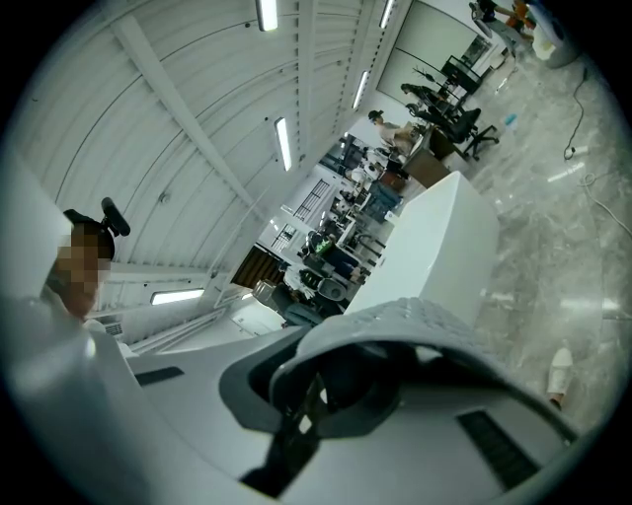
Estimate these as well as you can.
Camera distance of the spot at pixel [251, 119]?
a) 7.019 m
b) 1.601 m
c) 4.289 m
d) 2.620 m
b
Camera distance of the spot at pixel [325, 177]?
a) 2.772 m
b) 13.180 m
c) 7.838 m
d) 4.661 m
d
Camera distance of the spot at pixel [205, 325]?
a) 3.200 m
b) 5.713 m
a
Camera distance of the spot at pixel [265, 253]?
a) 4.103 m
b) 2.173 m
a
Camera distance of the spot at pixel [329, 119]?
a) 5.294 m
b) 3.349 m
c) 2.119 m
b
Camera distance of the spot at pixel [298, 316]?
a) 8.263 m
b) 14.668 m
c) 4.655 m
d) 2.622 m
d
